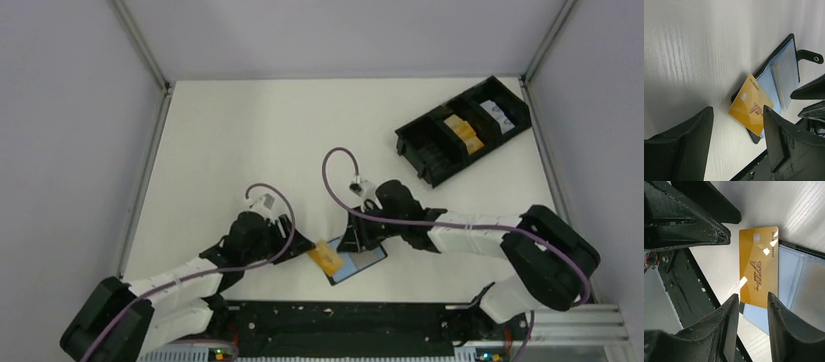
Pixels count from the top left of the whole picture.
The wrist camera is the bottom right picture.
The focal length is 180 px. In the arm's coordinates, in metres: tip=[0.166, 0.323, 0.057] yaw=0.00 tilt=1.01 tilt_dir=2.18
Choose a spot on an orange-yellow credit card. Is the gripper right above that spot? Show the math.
Orange-yellow credit card: pixel (758, 271)
Where the gripper would land: (779, 290)
Offset right in the image ≈ -0.027 m
Offset up in the image ≈ 0.017 m
Image right, in the arm's axes = (cos(yaw), sin(yaw)) = (cos(0.00), sin(0.00)) = (1.000, 0.000)
Image up, in the arm's axes = (-sin(yaw), cos(yaw)) = (0.000, 1.000)
Move = offset right * image right + offset up * image up = -0.027 * (1.000, 0.000) + 0.017 * (0.000, 1.000) = (-0.027, 0.017) m
Goal = tip + move = (0.166, 0.323) + (-0.027, 0.017) = (0.139, 0.340) m
Length of the move = sqrt((-0.027)^2 + 0.017^2) = 0.032 m
Lined up (within 0.02 m)? 0.032 >= 0.02, so no
